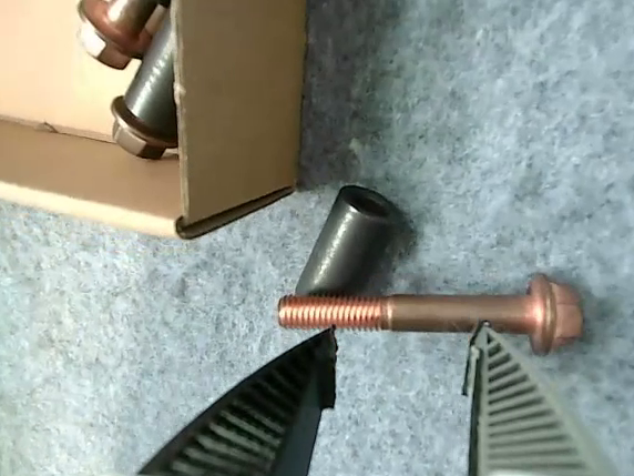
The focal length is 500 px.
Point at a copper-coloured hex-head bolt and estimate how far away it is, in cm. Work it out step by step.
Location: (545, 315)
Edges: (278, 314), (581, 314)
Size in the image = 581 - 278 = 303 px
True size: about 7.6 cm
Distance = focal length * true size / size in the image = 500 * 7.6 / 303 = 12.5 cm
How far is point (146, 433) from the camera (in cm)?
21.1
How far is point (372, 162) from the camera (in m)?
0.135
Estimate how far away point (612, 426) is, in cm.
13.5
